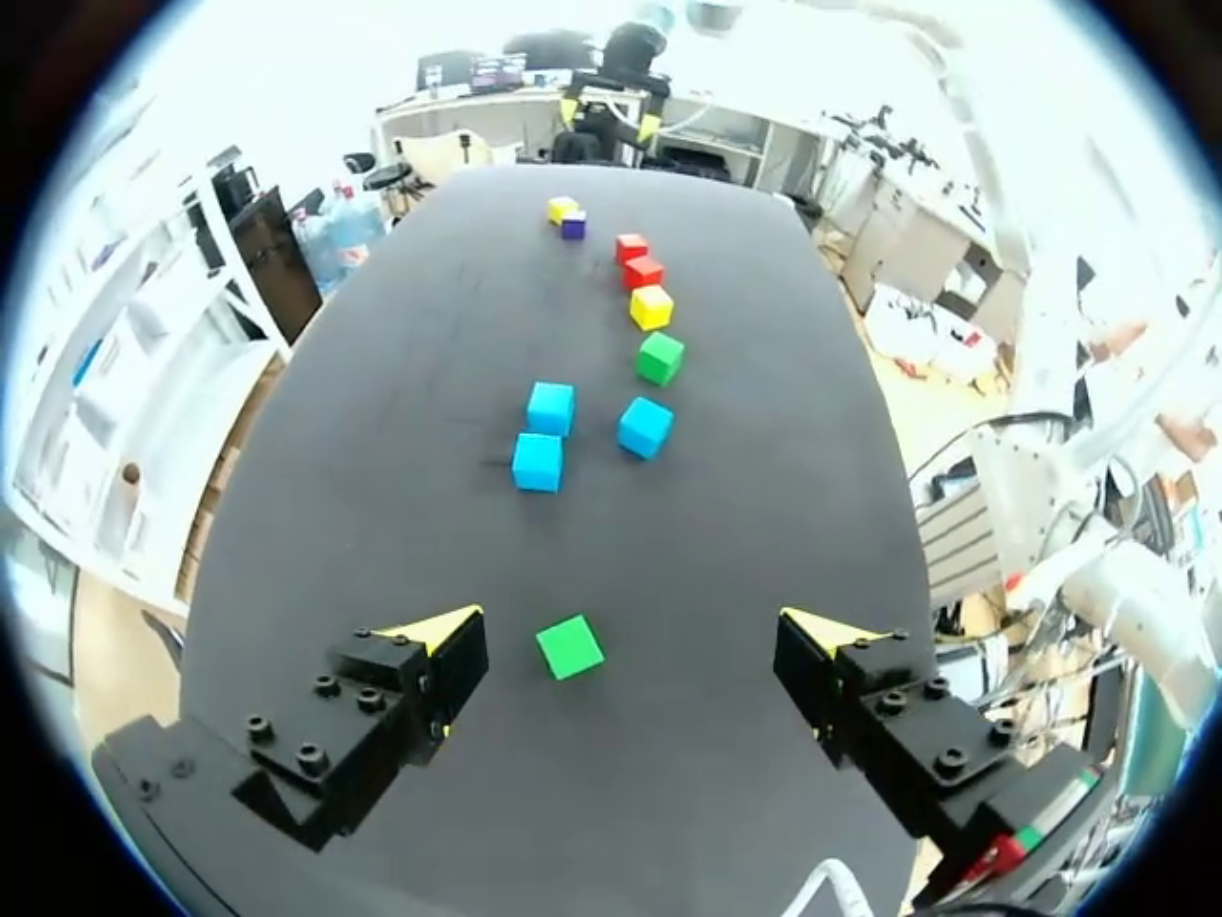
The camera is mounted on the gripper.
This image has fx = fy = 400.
Take the green cube at <569, 648> as the reference point: in the frame, is the yellow cube at <652, 306> up or down from it?
A. down
B. up
=> B. up
Which vertical direction in the frame gets the green cube at <569, 648> over to the blue cube at <646, 421>?
A. up
B. down
=> A. up
Is the yellow cube at <652, 306> supposed to come closer to the camera or go farther from the camera to get to the green cube at <569, 648>?
A. farther
B. closer
=> B. closer
Quick one: the blue cube at <646, 421> narrower than 2.4 centimetres?
A. No
B. Yes
=> A. No
